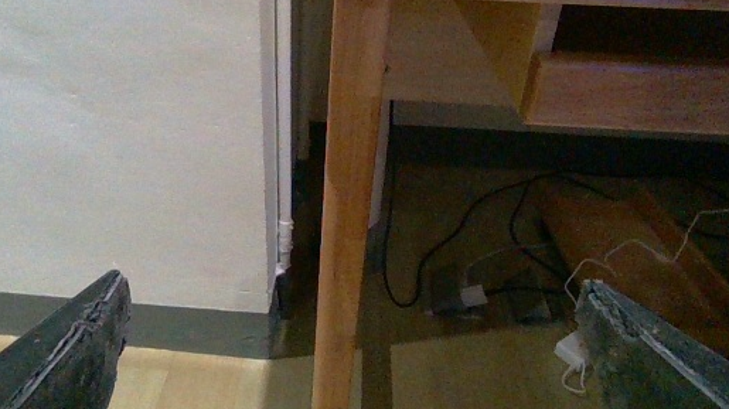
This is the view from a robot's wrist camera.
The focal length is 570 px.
Question for the scene: gripper goes 0.55 metres ahead in its facing direction — is the desk leg seen at 361,14 still beyond it?
nope

Quick one: lateral offset from the jaws to the desk leg seen at 361,14?
0.030 metres right

